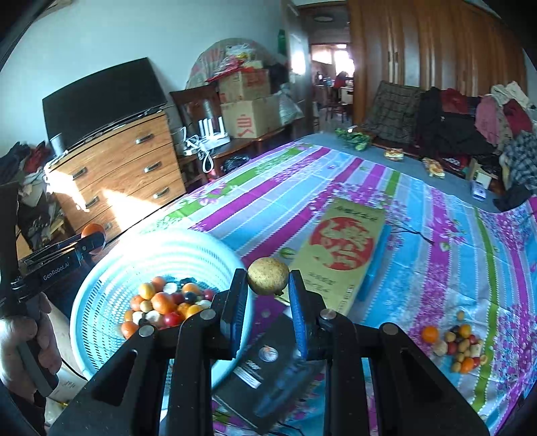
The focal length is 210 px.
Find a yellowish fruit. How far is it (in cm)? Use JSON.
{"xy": [267, 276], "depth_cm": 11.0}
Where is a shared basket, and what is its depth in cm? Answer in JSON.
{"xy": [111, 265], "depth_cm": 33.5}
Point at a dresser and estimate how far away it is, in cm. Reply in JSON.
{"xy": [121, 161], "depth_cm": 88.1}
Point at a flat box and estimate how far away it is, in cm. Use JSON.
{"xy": [339, 248], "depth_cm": 33.6}
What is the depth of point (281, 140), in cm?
187.9
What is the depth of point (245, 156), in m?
1.482
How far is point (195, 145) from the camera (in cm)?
127.6
